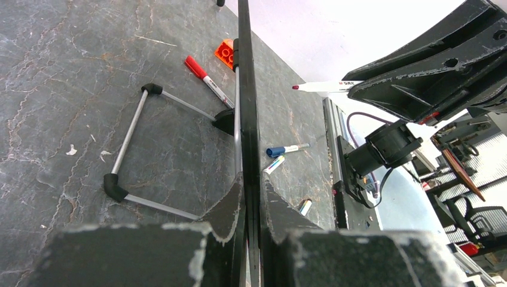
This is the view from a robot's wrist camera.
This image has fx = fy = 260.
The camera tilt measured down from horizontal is 33°.
